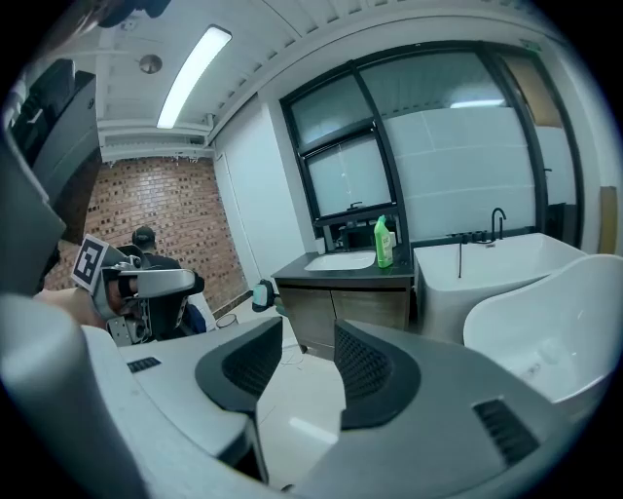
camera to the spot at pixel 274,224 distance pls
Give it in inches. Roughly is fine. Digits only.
64
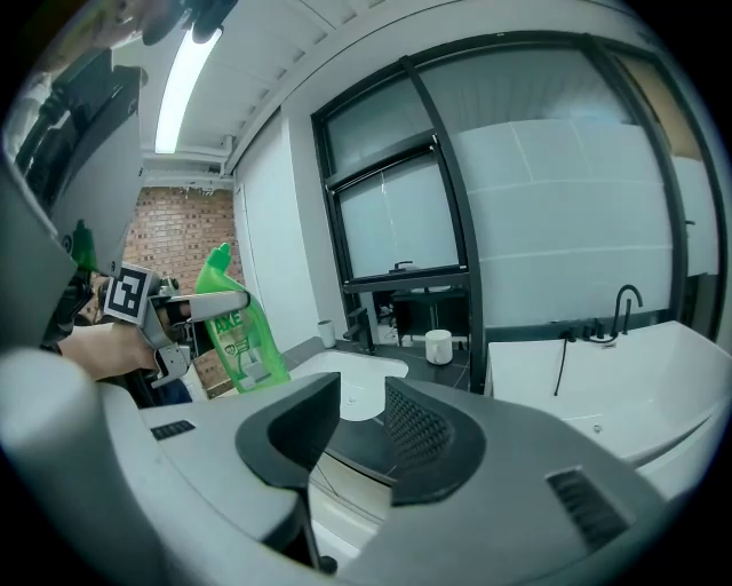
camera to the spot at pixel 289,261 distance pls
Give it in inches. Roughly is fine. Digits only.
48
